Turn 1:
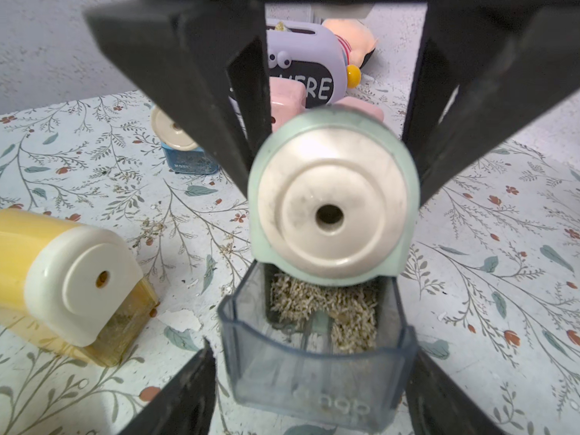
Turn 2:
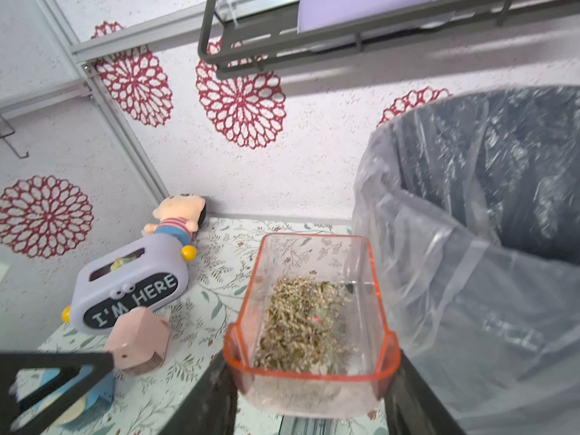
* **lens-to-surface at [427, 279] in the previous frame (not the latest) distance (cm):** 22.1
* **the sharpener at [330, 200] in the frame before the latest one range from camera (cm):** 7.6
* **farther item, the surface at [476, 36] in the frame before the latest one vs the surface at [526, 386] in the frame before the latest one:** surface at [526, 386] in the frame before the latest one
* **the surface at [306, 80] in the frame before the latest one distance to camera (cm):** 36.3
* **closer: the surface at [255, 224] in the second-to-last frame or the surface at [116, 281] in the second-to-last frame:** surface at [255, 224] in the second-to-last frame
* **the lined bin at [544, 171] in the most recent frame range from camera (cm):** 22.6
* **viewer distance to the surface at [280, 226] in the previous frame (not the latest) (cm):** 8.4
